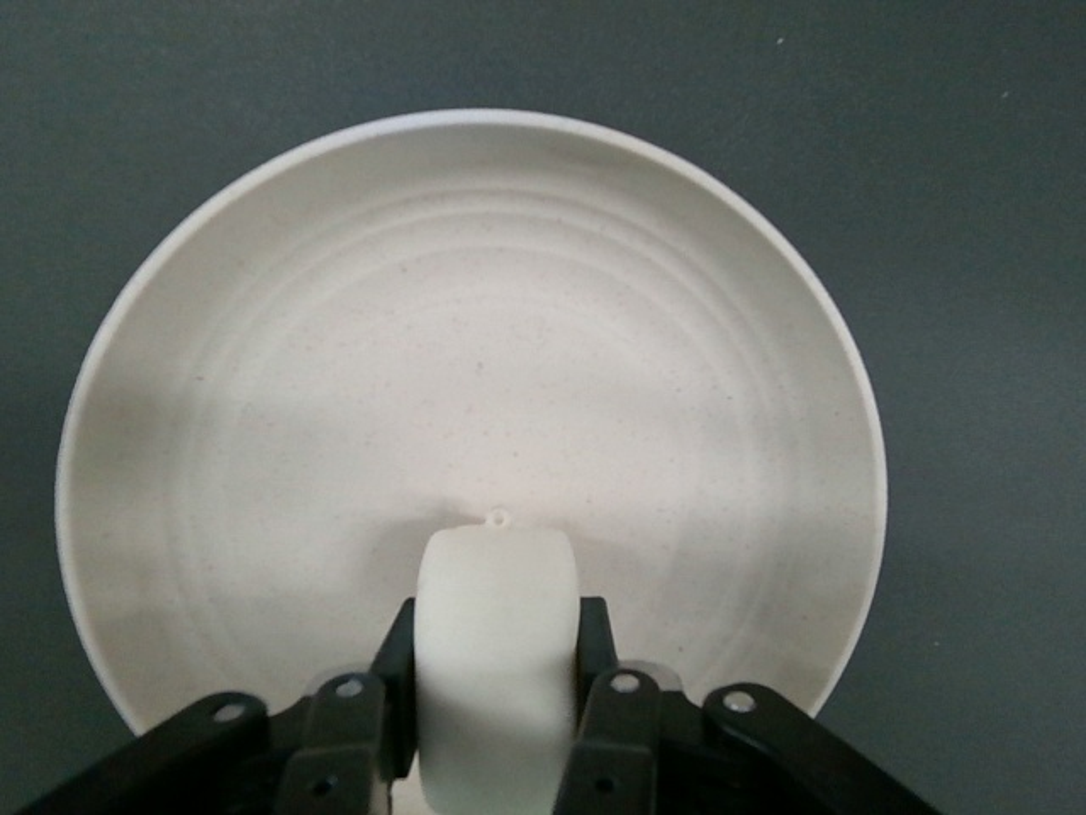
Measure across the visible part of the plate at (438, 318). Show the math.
Physical size ≈ 18.6 cm
Edge pixels: (66, 427), (875, 403)
Size in pixels = √((875 - 66)² + (427 - 403)²) = 809 px
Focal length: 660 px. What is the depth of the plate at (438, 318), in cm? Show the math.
Depth = focal length · physical size / size in pixels = 660 · 18.6 / 809 = 15.2 cm
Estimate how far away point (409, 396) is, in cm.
16.8
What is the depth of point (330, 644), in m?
0.183
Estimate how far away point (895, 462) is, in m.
0.189
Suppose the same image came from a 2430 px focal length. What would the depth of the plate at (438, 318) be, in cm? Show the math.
Depth = focal length · physical size / size in pixels = 2430 · 18.6 / 809 = 55.9 cm
